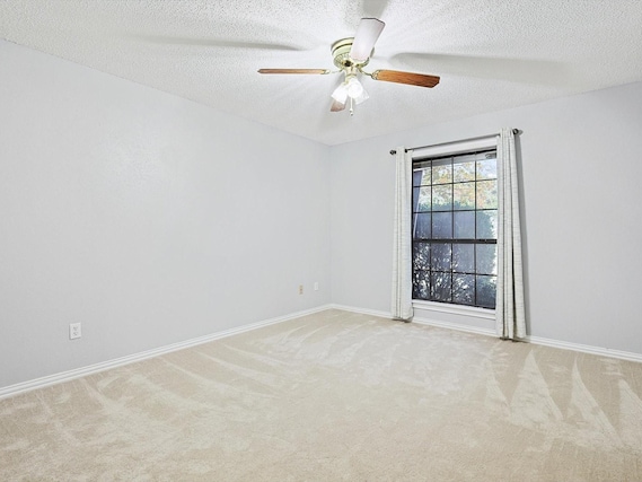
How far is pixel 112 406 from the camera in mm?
2279

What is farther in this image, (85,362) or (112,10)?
(85,362)

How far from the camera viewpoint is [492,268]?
420 centimetres

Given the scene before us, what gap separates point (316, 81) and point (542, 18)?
166 cm

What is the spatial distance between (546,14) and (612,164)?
1781mm

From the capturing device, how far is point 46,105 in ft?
8.69

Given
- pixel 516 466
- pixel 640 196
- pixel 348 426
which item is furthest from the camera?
pixel 640 196

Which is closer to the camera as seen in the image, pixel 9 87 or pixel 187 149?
pixel 9 87

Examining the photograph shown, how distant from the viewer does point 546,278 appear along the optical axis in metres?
3.56

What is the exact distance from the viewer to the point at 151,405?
7.52 feet

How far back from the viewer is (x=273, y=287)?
174 inches

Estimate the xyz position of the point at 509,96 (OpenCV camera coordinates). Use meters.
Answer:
(1.83, -1.40, 3.45)

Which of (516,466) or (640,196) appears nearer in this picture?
(516,466)

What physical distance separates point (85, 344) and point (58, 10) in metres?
2.31

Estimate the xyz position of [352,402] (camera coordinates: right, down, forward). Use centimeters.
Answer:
(21, 105, 233)

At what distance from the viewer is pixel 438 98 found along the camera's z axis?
3500 millimetres

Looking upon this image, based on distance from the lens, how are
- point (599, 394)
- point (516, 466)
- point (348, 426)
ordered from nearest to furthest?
point (516, 466) < point (348, 426) < point (599, 394)

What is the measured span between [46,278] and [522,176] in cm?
433

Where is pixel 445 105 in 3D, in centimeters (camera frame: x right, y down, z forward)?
(128, -140, 368)

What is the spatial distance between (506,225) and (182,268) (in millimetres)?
3289

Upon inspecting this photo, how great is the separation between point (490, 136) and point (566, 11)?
1834 mm

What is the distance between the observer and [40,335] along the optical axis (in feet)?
8.53

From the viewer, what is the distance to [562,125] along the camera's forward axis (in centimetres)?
346
